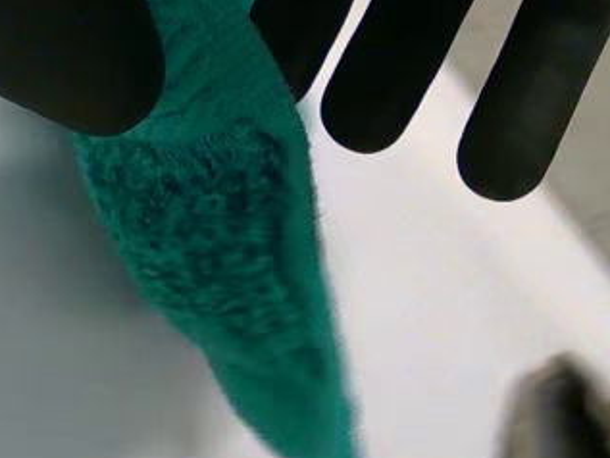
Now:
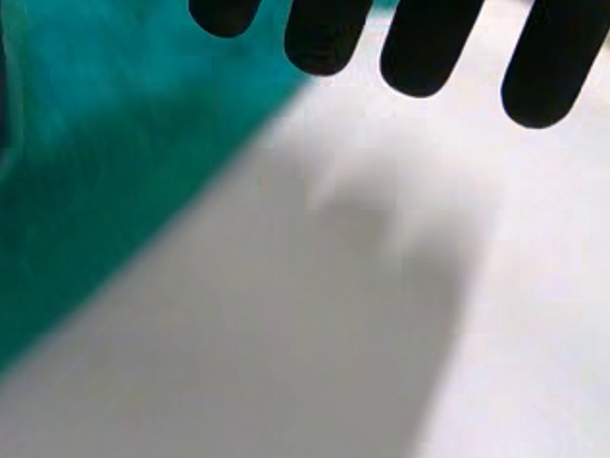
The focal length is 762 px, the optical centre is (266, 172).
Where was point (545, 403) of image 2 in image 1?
out of view
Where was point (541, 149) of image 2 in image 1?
[403, 272]
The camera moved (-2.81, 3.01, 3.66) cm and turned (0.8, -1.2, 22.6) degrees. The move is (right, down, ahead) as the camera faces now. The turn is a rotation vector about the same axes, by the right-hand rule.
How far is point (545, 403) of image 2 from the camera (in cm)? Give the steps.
Match in image 1: out of view, so can't triangulate
Depth ~ 17.4 cm
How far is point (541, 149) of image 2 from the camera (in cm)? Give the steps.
Match in image 1: (403, 272)
Lens distortion: small
Without the rotation = (403, 272) rotated by (-0.8, 1.2, -22.6) degrees = (450, 219)
Parallax in x = 450 - 541 = -91 px
Pixels from centre = 450 - 266 = 184 px
Depth = (focal length * move right - pixels from centre * move ahead) / parallax = (762 * (-2.81) - 184 * 3.66) / (-91) = (-2141.22 - 673.44) / (-91) = -2814.66 / (-91) = 30.9 cm
